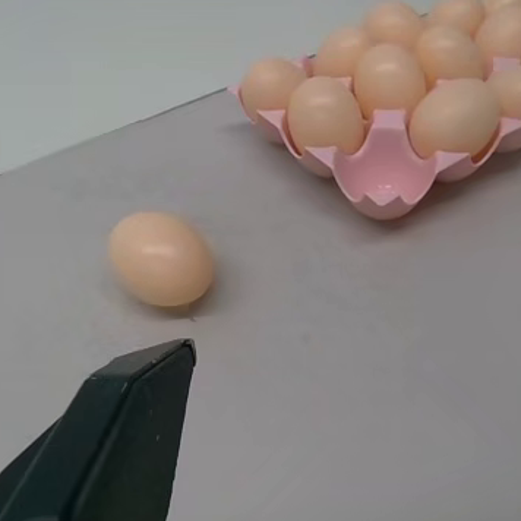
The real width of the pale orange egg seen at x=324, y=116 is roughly 37 mm.
